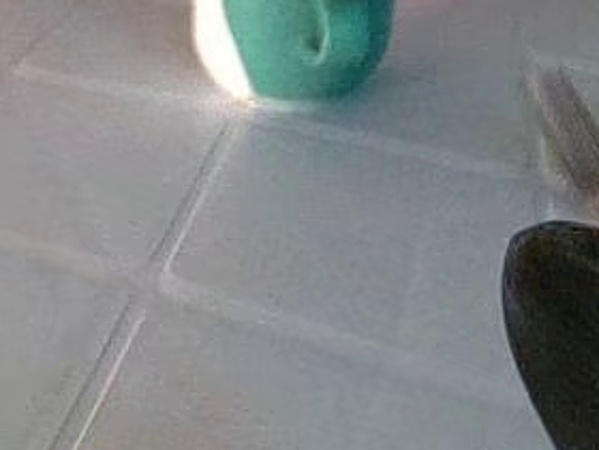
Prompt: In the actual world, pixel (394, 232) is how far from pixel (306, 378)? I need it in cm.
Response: 7.0 cm.

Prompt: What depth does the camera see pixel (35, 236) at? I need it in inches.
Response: 10.0 in.

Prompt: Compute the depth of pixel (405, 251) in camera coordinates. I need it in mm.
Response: 262 mm.

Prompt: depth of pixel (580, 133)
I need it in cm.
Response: 32.9 cm.

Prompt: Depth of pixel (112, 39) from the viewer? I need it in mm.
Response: 384 mm.

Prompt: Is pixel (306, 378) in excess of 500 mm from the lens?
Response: Nope.

